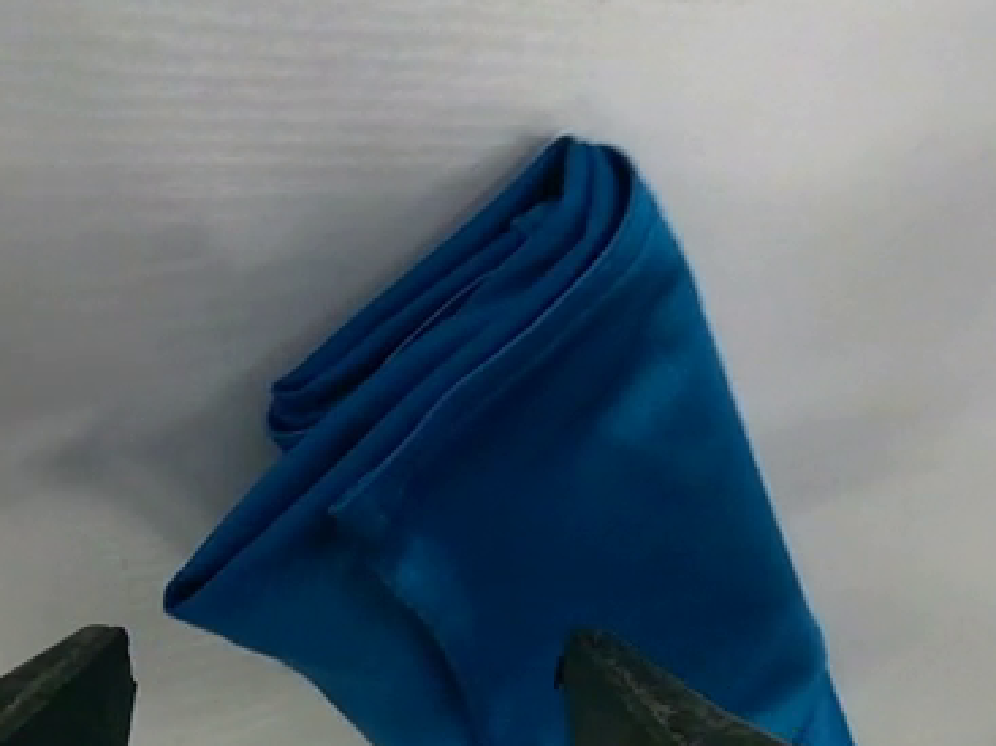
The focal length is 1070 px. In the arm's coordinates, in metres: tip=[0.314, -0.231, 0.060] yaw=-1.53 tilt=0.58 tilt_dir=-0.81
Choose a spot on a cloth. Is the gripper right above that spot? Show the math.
Cloth: at (516, 467)
Going straight down, the gripper lands at: (267, 546)
Error right in the picture ≈ 0.046 m
Error up in the picture ≈ 0.005 m
Picture right, in the arm's axes = (cos(yaw), sin(yaw)) = (cos(-1.53), sin(-1.53)) = (0.041, -0.999)
Picture up, in the arm's axes = (-sin(yaw), cos(yaw)) = (0.999, 0.041)
Move = error right × picture right + error up × picture up = 0.046 × (0.041, -0.999) + 0.005 × (0.999, 0.041) = (0.007, -0.046) m
New position = tip + move = (0.314, -0.231) + (0.007, -0.046) = (0.321, -0.277) m
Distance to move = √(0.007² + (-0.046)²) = 0.047 m
Lined up (within 0.02 m)? 0.047 ≥ 0.02, so no
